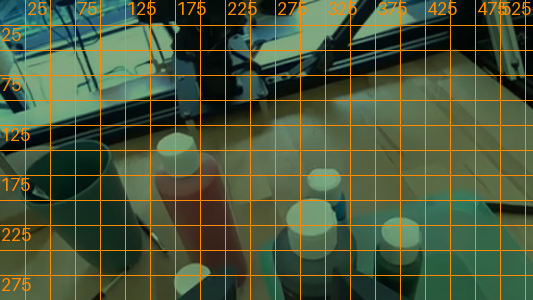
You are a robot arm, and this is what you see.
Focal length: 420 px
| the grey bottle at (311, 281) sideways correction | 27 mm to the right |
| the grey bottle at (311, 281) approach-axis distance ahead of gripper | 109 mm |
